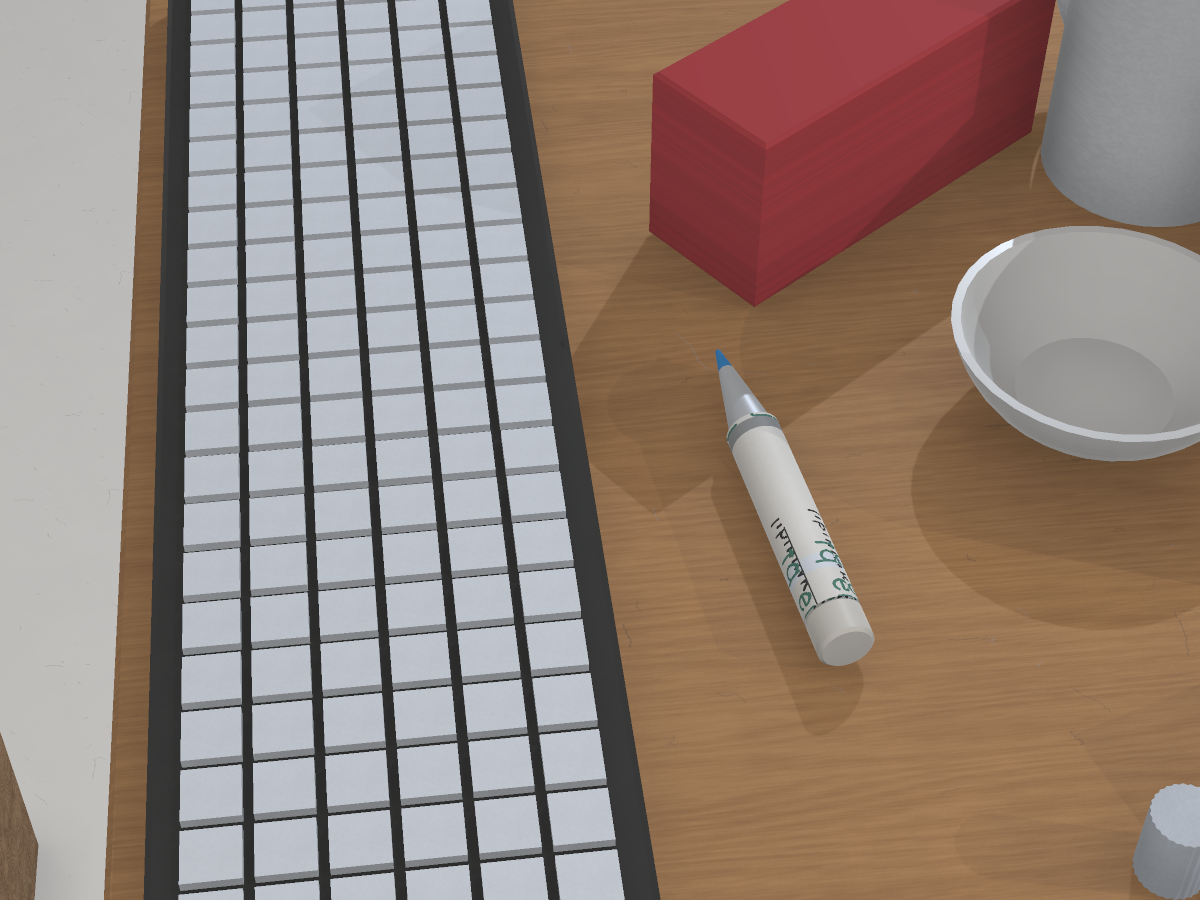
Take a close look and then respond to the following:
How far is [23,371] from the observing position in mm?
1671

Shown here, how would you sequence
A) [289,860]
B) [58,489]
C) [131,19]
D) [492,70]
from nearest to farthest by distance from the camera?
[289,860], [492,70], [58,489], [131,19]

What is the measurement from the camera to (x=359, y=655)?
590 millimetres

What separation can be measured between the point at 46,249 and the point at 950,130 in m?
1.187

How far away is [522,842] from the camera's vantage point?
54.8 centimetres

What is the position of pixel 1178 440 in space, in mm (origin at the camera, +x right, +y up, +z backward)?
(170, 3, -629)

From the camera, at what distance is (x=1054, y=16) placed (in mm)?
827

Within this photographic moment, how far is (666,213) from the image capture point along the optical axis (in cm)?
72.3

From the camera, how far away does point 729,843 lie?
22.36 inches

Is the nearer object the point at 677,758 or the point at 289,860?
the point at 289,860

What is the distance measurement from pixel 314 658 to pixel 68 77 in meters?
1.452

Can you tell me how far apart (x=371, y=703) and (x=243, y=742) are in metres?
0.036

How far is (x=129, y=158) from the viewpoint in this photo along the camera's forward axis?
1853mm

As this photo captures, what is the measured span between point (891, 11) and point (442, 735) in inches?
11.69

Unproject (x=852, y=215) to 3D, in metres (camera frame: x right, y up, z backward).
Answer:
(0.085, 0.079, -0.721)

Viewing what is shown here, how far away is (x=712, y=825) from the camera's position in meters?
0.572

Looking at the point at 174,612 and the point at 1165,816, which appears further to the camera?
the point at 174,612
